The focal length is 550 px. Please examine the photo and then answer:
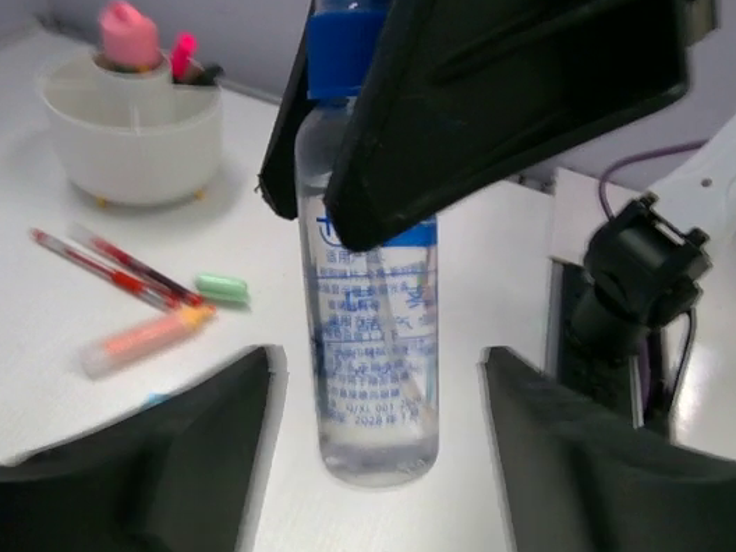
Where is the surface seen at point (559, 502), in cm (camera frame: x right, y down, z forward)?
(3.0, 3.6, 8.3)

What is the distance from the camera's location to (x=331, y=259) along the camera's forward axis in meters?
0.12

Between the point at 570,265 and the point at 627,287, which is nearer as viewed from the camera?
the point at 627,287

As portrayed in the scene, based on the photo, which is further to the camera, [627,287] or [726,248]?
[726,248]

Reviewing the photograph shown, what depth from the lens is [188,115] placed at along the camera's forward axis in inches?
20.65

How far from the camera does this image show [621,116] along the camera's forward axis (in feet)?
0.36

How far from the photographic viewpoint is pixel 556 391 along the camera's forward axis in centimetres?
10.3

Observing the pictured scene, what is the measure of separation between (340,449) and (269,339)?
1.075 ft

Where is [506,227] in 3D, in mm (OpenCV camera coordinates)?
(157, -54, 611)

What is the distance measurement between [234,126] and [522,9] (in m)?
0.60

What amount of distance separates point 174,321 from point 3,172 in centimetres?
25.6

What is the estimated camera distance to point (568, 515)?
0.08 metres

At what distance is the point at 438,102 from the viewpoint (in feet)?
0.33

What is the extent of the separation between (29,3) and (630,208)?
2.612ft

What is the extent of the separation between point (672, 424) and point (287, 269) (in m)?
0.37

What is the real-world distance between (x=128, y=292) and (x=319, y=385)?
0.38 meters

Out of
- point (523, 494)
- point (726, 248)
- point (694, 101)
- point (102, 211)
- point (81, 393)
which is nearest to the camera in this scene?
point (523, 494)

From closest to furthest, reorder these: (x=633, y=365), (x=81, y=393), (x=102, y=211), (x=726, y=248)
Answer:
(x=81, y=393) → (x=633, y=365) → (x=102, y=211) → (x=726, y=248)

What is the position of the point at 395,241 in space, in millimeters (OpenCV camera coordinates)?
(6, -7, 114)

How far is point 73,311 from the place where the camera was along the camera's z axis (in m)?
0.43

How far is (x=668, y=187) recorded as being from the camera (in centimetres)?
39.3

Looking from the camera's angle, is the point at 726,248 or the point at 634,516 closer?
the point at 634,516

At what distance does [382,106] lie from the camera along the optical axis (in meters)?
0.10
